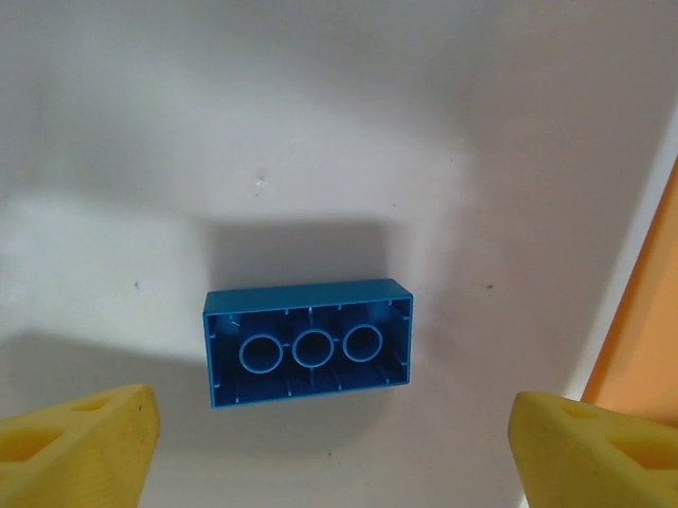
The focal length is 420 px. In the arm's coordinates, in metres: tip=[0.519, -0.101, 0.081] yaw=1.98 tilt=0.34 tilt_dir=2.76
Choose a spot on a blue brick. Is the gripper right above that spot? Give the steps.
Blue brick: pixel (307, 343)
Where the gripper would land: (306, 345)
Error right in the picture: about 0.001 m
Error up in the picture: about -0.001 m
Picture right, in the arm's axes = (cos(yaw), sin(yaw)) = (cos(1.98), sin(1.98)) = (-0.398, 0.917)
Picture up, in the arm's axes = (-sin(yaw), cos(yaw)) = (-0.917, -0.398)
Move = error right * picture right + error up * picture up = 0.001 * (-0.398, 0.917) + (-0.001) * (-0.917, -0.398) = (0.001, 0.001) m
Target = tip + move = (0.519, -0.101) + (0.001, 0.001) = (0.520, -0.100) m
Distance to move = sqrt(0.001^2 + 0.001^2) = 0.001 m
Lined up (within 0.02 m)? 0.001 < 0.02, so yes
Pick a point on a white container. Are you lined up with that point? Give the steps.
White container: pixel (339, 126)
Where the gripper would land: (306, 345)
Error right in the picture: about 0.015 m
Error up in the picture: about 0.067 m
Picture right, in the arm's axes = (cos(yaw), sin(yaw)) = (cos(1.98), sin(1.98)) = (-0.398, 0.917)
Picture up, in the arm's axes = (-sin(yaw), cos(yaw)) = (-0.917, -0.398)
Move = error right * picture right + error up * picture up = 0.015 * (-0.398, 0.917) + 0.067 * (-0.917, -0.398) = (-0.067, -0.013) m
Target = tip + move = (0.519, -0.101) + (-0.067, -0.013) = (0.452, -0.114) m
Distance to move = sqrt((-0.067)^2 + (-0.013)^2) = 0.068 m
Lined up (within 0.02 m)? 0.068 >= 0.02, so no
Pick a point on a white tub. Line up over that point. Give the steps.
White tub: pixel (318, 126)
Where the gripper would land: (306, 345)
Error right in the picture: about 0.008 m
Error up in the picture: about 0.066 m
Picture right, in the arm's axes = (cos(yaw), sin(yaw)) = (cos(1.98), sin(1.98)) = (-0.398, 0.917)
Picture up, in the arm's axes = (-sin(yaw), cos(yaw)) = (-0.917, -0.398)
Move = error right * picture right + error up * picture up = 0.008 * (-0.398, 0.917) + 0.066 * (-0.917, -0.398) = (-0.064, -0.019) m
Target = tip + move = (0.519, -0.101) + (-0.064, -0.019) = (0.455, -0.120) m
Distance to move = sqrt((-0.064)^2 + (-0.019)^2) = 0.067 m
Lined up before the move (within 0.02 m)? 0.067 >= 0.02, so no
